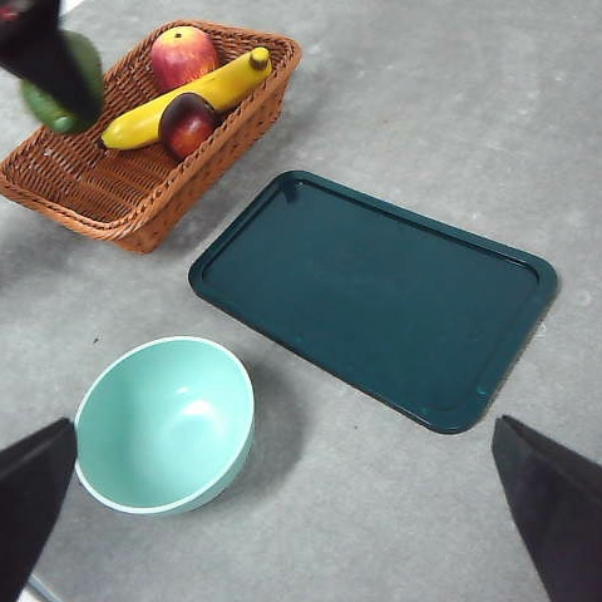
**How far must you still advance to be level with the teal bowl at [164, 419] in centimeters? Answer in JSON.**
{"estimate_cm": 24.6}

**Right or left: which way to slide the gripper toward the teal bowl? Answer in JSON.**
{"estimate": "left"}

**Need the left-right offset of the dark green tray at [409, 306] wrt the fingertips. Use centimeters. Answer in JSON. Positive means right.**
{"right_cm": 9.5}

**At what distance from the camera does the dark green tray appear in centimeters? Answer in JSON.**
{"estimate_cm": 43.3}

